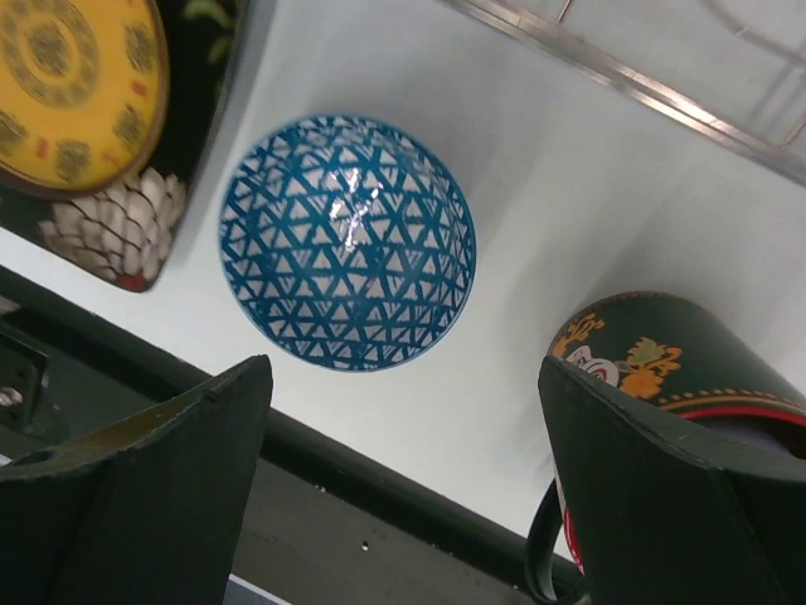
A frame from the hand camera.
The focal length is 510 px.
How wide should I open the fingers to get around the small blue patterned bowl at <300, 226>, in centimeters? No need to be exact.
11 cm
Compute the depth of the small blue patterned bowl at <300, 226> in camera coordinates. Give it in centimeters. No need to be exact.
The camera is 23 cm from the small blue patterned bowl at <300, 226>.
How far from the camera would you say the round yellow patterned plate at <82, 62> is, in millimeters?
Estimated at 257 mm.
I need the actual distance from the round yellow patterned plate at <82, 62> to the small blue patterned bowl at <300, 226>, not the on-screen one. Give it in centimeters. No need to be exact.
That's roughly 15 cm.
